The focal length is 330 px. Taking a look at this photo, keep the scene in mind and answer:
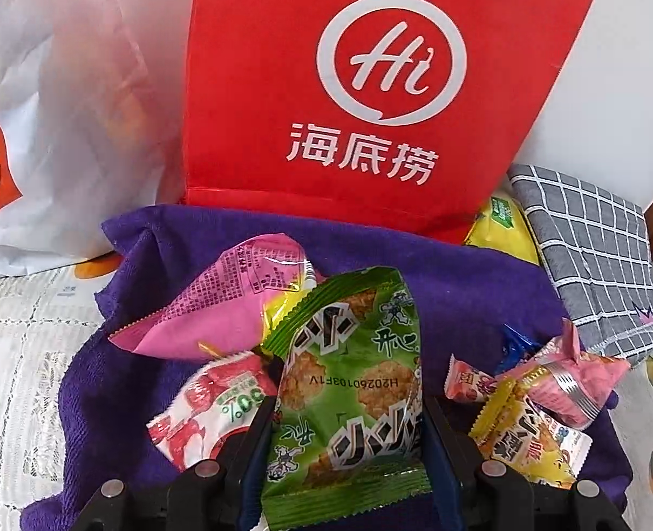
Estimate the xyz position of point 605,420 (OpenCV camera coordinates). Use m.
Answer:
(0.205, 0.103, 0.158)

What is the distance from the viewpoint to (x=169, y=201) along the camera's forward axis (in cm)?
23.2

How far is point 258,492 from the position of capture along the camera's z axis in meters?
0.073

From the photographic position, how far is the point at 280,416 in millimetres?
89

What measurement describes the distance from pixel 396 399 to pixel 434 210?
17.6 centimetres

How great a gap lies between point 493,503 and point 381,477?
0.126 ft

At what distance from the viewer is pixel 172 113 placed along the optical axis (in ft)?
0.721

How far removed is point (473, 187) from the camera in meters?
0.224

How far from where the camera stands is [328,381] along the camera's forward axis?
91 millimetres

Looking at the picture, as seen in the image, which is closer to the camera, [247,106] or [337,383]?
[337,383]

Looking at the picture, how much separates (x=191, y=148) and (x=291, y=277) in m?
0.117

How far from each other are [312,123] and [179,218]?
10.4 cm

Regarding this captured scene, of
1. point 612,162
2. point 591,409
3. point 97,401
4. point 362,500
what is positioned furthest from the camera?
point 612,162

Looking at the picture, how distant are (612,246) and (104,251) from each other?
55.1 cm

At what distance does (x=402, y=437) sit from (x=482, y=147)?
0.636ft

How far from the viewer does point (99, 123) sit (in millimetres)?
149

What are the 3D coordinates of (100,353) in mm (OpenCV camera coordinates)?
(-105, 35, 124)

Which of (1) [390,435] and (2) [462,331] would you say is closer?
(1) [390,435]

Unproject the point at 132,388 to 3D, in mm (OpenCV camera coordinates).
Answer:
(-97, 56, 135)

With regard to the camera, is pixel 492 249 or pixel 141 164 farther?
pixel 492 249

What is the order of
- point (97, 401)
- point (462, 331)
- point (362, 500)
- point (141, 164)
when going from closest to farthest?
1. point (362, 500)
2. point (97, 401)
3. point (141, 164)
4. point (462, 331)

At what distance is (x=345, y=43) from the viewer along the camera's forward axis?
0.150 meters

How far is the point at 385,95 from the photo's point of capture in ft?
0.570
